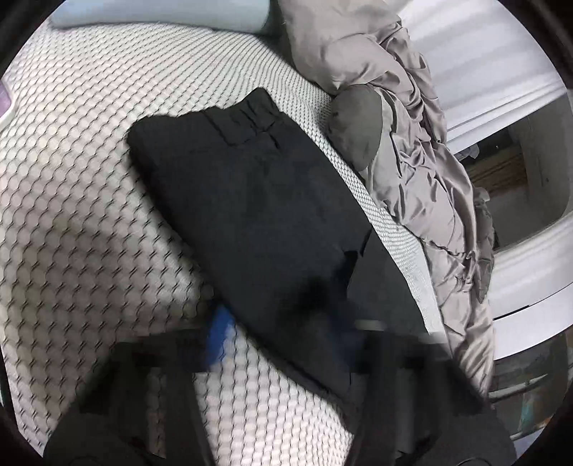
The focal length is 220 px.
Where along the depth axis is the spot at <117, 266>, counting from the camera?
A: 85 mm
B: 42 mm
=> A: 85 mm
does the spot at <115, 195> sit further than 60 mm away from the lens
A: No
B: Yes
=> B: Yes
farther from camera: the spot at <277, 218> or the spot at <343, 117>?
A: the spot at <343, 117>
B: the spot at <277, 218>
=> A: the spot at <343, 117>
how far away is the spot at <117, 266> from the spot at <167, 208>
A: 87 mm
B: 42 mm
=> B: 42 mm
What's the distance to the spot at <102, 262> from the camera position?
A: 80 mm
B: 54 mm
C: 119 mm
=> A: 80 mm
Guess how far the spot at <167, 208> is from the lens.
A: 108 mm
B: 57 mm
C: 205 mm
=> A: 108 mm
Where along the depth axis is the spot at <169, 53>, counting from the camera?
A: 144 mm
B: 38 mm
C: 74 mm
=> A: 144 mm
